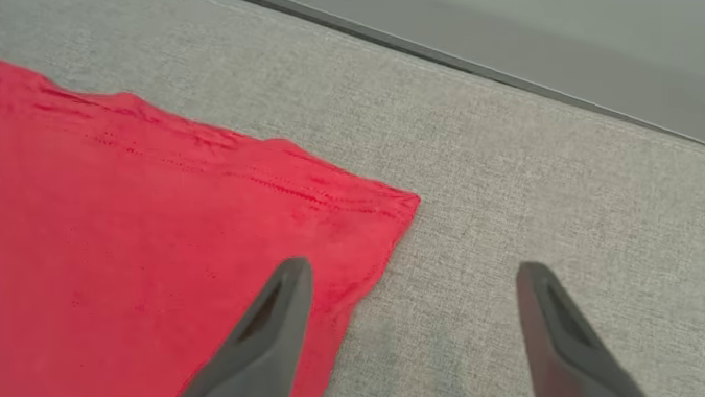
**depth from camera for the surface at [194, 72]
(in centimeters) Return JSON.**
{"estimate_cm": 28.2}

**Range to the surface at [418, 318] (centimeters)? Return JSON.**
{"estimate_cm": 22.7}

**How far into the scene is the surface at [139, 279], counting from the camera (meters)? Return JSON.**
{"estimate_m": 0.236}

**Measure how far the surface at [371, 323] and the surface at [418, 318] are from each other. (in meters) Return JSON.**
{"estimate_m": 0.021}

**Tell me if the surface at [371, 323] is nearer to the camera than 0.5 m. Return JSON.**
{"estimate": true}

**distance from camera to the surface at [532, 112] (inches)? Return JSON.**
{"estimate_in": 10.7}

